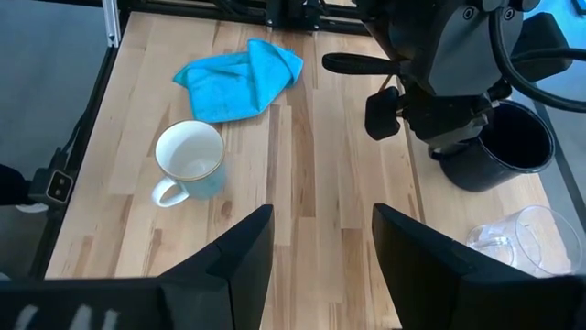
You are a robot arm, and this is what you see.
- depth at the black mug (centimeters): 39.6
- the handle at 166,183 along-axis offset from fingertips (centimeters): 27.9
- sideways move to the black mug (centimeters; positive means left): -27.5
- sideways move to the handle at 166,183 (centimeters; positive means left): 19.5
